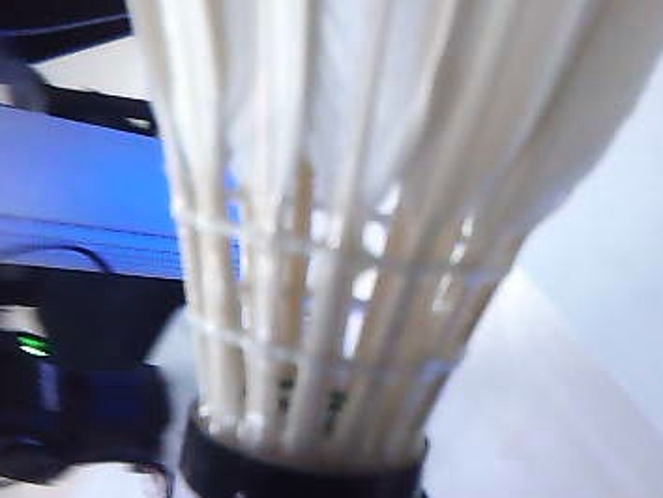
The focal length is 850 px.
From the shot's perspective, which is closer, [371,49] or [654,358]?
[371,49]

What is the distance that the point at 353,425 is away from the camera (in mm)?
82

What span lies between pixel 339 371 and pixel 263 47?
0.031 meters

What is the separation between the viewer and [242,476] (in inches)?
3.29

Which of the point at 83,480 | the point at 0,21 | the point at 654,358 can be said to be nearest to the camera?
the point at 0,21

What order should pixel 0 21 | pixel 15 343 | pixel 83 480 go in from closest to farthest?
pixel 0 21, pixel 15 343, pixel 83 480

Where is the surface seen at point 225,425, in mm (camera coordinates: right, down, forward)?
(-10, 17, 86)

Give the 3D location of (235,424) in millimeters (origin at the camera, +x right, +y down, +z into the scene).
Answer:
(-9, 17, 86)

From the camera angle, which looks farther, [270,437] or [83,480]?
[83,480]

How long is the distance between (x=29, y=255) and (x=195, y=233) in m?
0.856

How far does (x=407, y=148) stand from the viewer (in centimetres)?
6.8

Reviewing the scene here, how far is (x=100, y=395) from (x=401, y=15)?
1.865ft

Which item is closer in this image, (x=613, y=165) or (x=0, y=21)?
(x=0, y=21)

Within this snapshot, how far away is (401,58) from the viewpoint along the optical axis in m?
0.065

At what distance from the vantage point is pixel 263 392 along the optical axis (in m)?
0.082

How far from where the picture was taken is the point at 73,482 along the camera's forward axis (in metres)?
0.817

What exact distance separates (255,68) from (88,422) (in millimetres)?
558

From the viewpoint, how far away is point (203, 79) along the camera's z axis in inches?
2.76

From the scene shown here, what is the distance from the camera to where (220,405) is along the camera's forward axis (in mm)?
86

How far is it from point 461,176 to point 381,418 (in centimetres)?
2.5

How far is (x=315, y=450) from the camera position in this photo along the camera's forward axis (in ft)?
0.273

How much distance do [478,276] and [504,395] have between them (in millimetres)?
332

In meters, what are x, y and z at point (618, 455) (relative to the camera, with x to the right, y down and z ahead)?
(0.114, 0.082, 0.342)
